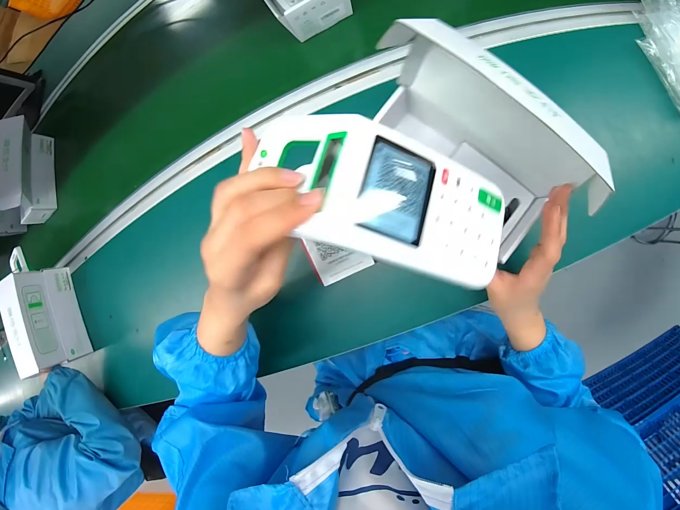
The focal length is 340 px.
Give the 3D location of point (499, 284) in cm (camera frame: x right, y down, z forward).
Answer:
(15.6, 2.9, 30.3)

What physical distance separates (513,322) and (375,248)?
0.235 meters

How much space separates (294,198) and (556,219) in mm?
199

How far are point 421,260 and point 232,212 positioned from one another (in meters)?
0.111

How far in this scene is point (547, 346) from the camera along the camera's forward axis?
314 millimetres

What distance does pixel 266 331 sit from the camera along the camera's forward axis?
1.404 ft

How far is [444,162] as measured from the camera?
0.198m

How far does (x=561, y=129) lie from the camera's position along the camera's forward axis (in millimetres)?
172

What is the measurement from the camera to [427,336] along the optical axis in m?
0.445

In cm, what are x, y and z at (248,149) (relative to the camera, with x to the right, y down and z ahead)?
(-6.0, -6.8, 20.4)

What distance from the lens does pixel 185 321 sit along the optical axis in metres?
0.316

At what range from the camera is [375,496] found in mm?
190

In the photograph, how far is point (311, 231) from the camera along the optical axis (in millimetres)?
177

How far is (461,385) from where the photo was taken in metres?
0.278

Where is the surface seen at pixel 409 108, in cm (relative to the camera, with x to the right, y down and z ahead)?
(7.7, -17.1, 35.9)

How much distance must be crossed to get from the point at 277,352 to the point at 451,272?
301 mm

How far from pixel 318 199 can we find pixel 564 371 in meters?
0.317

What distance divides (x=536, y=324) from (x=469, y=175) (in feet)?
0.716
